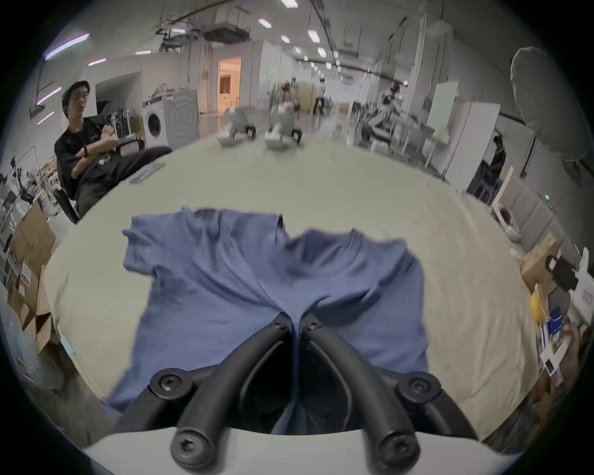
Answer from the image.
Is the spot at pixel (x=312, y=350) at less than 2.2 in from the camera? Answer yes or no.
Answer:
no
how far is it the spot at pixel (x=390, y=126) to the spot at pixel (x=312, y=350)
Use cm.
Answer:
443.1 cm
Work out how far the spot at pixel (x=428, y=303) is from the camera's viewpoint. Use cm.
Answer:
22.6 cm
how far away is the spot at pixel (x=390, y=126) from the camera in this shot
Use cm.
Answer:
304.2 cm
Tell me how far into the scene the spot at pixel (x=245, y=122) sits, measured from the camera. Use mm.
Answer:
675 mm
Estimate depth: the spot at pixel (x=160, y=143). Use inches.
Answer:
59.3 in
